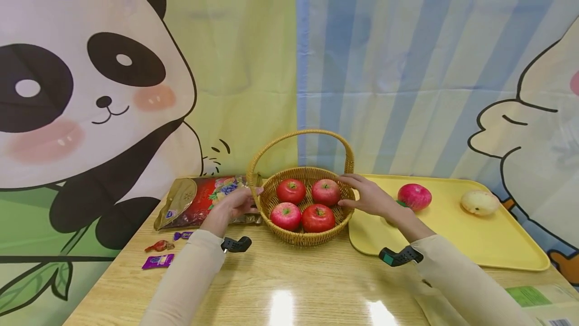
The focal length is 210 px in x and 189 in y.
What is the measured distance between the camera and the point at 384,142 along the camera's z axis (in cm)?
62.8

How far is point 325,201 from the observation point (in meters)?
0.564

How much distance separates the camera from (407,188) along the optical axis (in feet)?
1.917

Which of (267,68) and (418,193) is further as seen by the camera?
(418,193)

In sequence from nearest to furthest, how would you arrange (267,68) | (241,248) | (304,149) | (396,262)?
1. (396,262)
2. (241,248)
3. (267,68)
4. (304,149)

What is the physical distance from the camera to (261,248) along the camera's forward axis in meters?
0.512

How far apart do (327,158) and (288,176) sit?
0.136 meters

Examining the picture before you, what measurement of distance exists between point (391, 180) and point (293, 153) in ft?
1.040

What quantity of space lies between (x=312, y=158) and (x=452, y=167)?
0.434m

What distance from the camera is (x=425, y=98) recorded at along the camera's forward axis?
21.47 inches

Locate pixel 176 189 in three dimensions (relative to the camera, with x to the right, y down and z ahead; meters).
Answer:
(-0.357, 0.088, 0.654)

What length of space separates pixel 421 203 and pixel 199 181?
0.641 metres

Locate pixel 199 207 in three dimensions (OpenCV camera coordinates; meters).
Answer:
(-0.253, 0.132, 0.580)

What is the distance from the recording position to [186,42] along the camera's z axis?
46.9 cm

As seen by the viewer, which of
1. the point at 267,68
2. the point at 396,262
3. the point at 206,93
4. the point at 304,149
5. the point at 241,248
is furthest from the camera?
the point at 304,149

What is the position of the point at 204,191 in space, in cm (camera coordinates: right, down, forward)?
(-25.8, 9.2, 62.5)

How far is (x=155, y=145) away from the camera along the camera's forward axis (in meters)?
0.597

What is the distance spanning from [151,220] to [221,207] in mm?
269

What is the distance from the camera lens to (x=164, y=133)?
60.8 cm

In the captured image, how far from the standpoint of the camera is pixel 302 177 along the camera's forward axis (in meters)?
0.663

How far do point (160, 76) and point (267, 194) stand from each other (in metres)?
0.427

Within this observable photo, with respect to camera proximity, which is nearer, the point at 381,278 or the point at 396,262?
the point at 396,262

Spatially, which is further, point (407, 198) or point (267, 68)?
point (407, 198)
